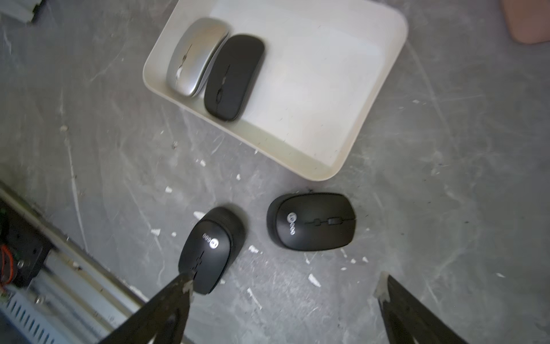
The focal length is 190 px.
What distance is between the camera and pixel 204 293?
224 millimetres

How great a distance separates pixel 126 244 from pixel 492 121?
0.480m

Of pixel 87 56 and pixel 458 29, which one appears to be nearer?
pixel 458 29

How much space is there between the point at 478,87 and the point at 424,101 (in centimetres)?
5.9

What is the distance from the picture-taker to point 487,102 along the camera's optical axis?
219 millimetres

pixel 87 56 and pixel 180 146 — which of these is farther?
pixel 87 56

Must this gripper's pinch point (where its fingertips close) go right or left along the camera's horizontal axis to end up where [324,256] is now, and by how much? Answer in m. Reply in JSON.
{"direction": "right", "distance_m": 0.055}

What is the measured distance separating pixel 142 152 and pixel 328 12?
316 mm

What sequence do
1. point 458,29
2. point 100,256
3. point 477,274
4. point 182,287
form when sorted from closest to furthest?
point 182,287 < point 477,274 < point 458,29 < point 100,256

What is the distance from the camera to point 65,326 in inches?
10.73

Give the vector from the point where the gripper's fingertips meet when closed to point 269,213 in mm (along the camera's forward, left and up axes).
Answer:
(127, 9, 7)

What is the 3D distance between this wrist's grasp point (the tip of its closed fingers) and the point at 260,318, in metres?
0.176

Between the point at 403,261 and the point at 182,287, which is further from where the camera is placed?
the point at 403,261

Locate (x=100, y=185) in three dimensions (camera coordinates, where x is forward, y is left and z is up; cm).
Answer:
(29.1, 26.7, -1.8)

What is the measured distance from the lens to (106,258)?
27.4 centimetres

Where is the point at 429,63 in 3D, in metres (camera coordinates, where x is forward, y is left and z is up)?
(0.234, -0.185, 0.123)

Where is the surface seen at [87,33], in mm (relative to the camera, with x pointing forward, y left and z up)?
(336, 331, 226)

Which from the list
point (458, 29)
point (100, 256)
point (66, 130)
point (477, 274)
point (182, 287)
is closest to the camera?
point (182, 287)

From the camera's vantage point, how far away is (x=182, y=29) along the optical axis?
0.288 meters

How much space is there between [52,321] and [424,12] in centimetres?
64.0

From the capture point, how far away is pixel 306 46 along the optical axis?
0.857ft

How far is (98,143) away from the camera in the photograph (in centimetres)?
30.2

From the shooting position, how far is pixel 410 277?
20.9 centimetres

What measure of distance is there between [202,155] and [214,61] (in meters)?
0.120

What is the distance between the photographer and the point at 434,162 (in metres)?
0.219

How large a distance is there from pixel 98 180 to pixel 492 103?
0.528m

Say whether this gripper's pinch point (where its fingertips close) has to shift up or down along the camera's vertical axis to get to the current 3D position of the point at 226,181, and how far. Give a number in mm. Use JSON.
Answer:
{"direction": "up", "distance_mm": 39}
